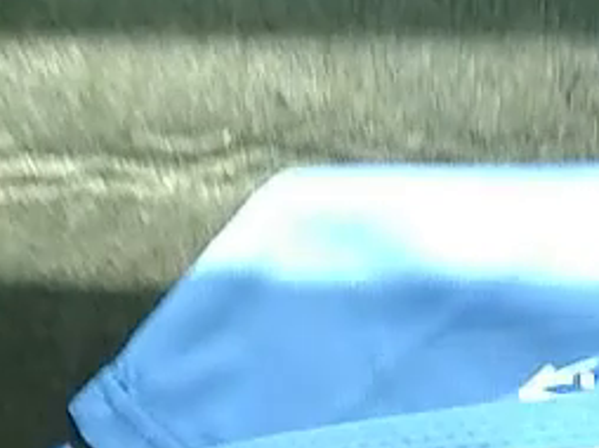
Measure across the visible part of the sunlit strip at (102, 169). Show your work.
True size ≈ 7.0 cm
Opposite edges: (102, 34), (102, 288)
Apparent size = 288 - 34 = 254 px
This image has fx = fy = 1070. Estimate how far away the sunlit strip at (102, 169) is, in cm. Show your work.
Distance from the camera = focal length × true size / apparent size = 1070 × 7.0 / 254 = 29.5 cm
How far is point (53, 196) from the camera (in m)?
0.300
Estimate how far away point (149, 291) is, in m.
0.298
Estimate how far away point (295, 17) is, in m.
0.287
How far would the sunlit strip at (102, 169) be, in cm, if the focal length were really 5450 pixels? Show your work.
Distance from the camera = focal length × true size / apparent size = 5450 × 7.0 / 254 = 150.2 cm
